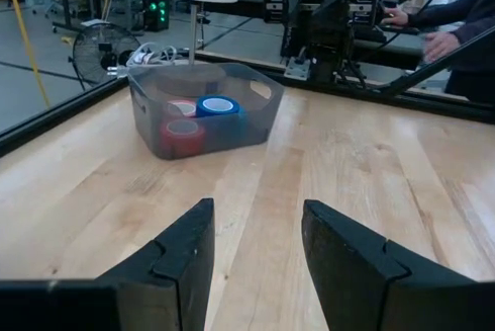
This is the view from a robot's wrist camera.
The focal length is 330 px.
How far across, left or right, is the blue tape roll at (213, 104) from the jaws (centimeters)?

Just about 3 centimeters left.

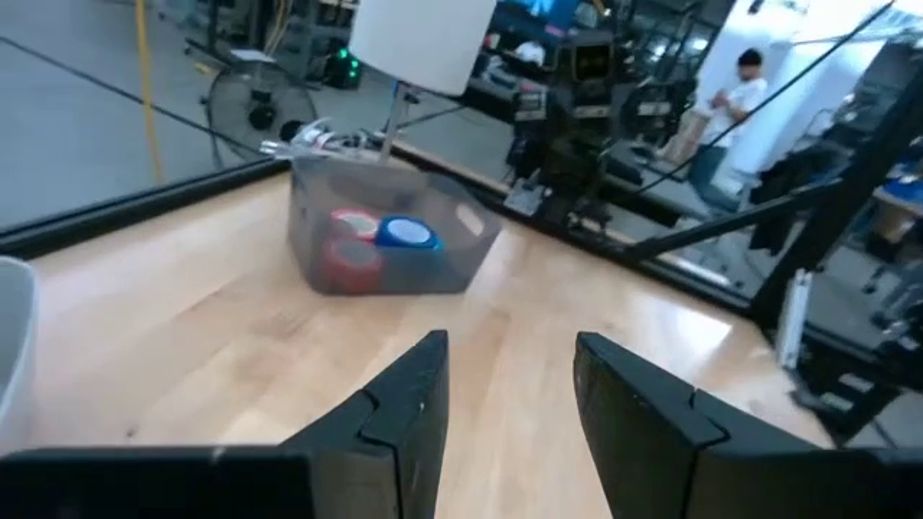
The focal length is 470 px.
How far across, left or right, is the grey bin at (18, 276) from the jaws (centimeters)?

Just about 23 centimeters left.

